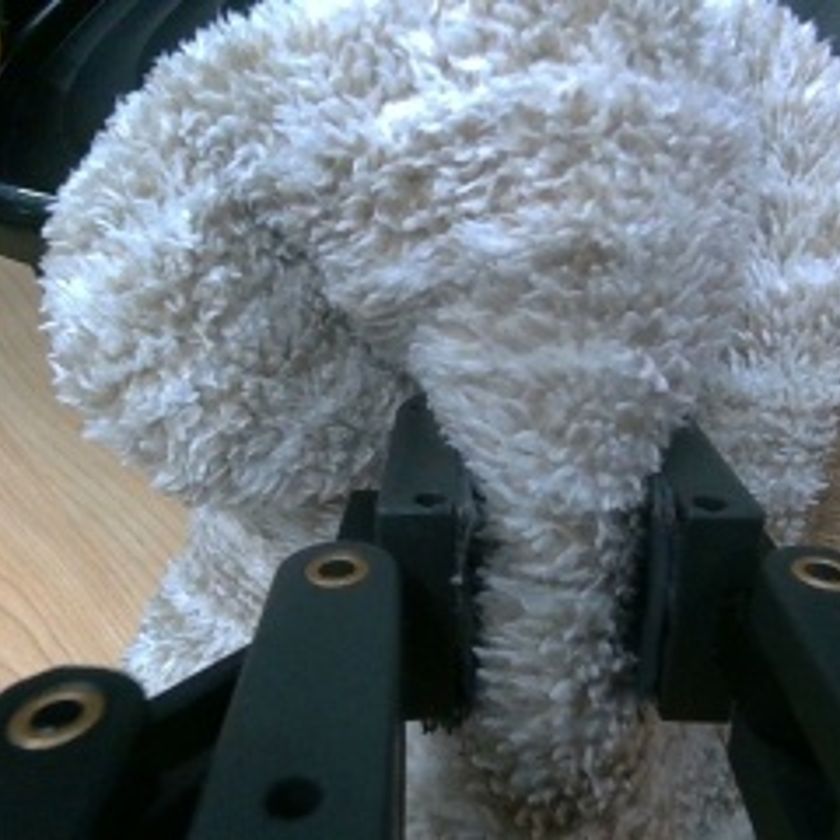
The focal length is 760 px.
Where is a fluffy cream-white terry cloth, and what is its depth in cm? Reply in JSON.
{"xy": [474, 299], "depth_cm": 9.0}
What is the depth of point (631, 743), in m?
0.091
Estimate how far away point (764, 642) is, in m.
0.071
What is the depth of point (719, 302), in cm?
10.1
